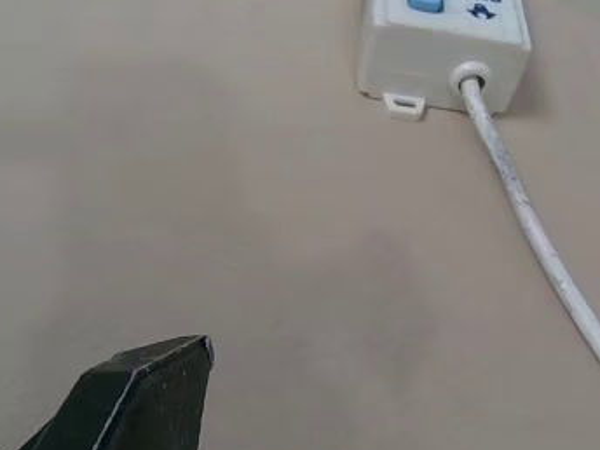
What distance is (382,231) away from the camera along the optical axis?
0.235 meters

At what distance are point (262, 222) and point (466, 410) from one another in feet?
0.294

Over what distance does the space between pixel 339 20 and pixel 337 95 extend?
0.047 m

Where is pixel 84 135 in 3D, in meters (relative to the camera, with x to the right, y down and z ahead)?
(-0.073, -0.030, 0.248)

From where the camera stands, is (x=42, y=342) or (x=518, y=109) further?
(x=518, y=109)

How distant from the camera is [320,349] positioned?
0.673 ft

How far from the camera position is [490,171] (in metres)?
0.259

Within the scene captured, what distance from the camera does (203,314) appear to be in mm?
209

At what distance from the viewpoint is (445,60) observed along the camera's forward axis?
0.258 meters

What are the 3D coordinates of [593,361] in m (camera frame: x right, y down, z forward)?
(0.095, 0.044, 0.211)

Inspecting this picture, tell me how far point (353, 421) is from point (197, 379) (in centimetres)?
10.3

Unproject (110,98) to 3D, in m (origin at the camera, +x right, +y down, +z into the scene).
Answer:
(-0.067, -0.045, 0.259)

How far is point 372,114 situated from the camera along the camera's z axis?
0.886ft

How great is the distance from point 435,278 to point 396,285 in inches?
0.55

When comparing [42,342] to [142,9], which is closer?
[42,342]

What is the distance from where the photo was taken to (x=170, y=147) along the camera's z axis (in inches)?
9.75

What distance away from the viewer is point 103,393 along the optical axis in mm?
74

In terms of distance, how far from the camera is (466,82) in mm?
262

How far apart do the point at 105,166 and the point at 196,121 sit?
0.119 ft

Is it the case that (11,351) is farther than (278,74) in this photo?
No

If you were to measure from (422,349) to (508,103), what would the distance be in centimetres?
11.4
